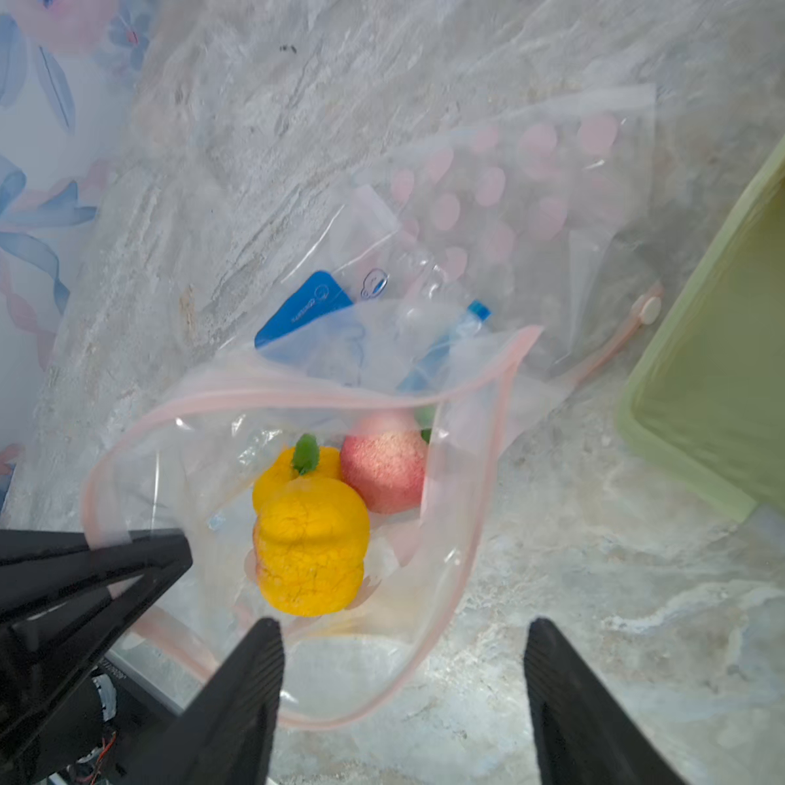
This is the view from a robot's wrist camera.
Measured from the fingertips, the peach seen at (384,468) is 16.4 cm away.
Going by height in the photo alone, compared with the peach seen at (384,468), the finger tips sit lower.
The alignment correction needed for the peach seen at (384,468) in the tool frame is 1.5 cm left and 6.4 cm down.
